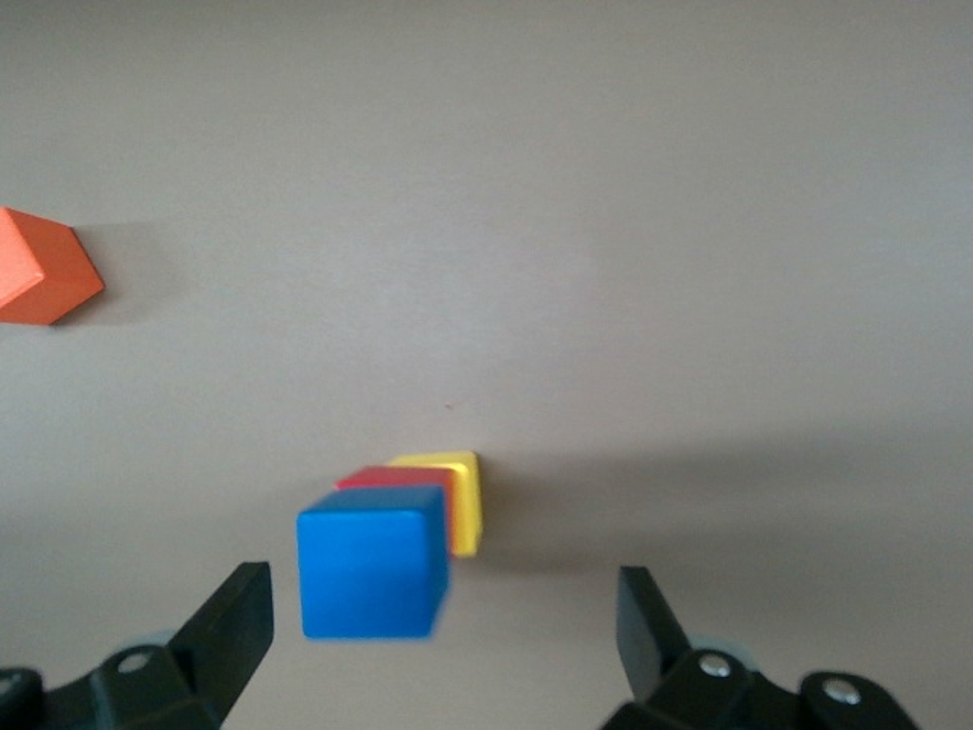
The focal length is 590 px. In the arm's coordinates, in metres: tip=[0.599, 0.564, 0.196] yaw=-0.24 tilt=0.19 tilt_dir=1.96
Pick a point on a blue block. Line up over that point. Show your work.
Blue block: at (373, 571)
Going straight down, the gripper lands at: (506, 476)
Gap right in the picture ≈ -0.034 m
Gap up in the picture ≈ -0.010 m
Picture right, in the arm's axes = (cos(yaw), sin(yaw)) = (cos(-0.24), sin(-0.24)) = (0.971, -0.238)
Picture up, in the arm's axes = (-sin(yaw), cos(yaw)) = (0.238, 0.971)
Move = gap right × picture right + gap up × picture up = -0.034 × (0.971, -0.238) + (-0.010) × (0.238, 0.971) = (-0.035, -0.002) m
New position = tip + move = (0.599, 0.564) + (-0.035, -0.002) = (0.564, 0.562) m
Length of the move = √((-0.035)² + (-0.002)²) = 0.035 m
Lined up to begin with (within 0.02 m)? 0.035 ≥ 0.02, so no
